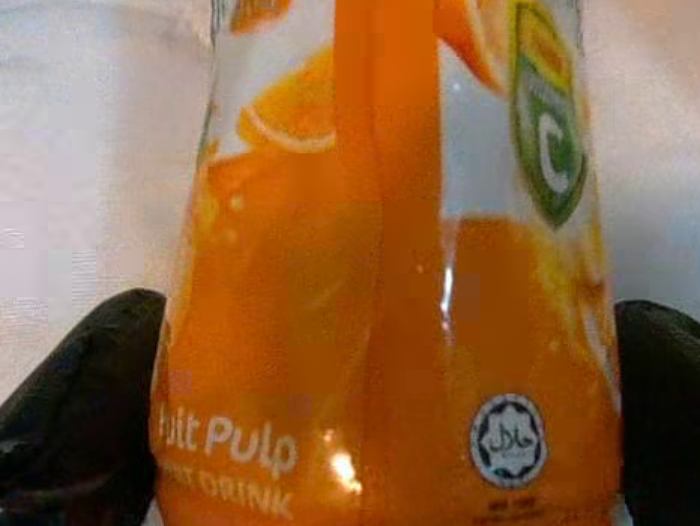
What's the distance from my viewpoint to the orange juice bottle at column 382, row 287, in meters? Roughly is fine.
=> Around 0.06 meters.
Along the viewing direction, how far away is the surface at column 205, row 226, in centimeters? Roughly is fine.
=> Around 7 centimeters.
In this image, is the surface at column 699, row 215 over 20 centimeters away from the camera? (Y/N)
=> N.
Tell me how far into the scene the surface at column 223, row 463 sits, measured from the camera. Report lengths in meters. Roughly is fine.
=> Around 0.06 meters.
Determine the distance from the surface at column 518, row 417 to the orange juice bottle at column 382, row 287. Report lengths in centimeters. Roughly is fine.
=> Around 2 centimeters.
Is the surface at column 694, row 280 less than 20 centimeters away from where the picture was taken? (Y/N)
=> Y.
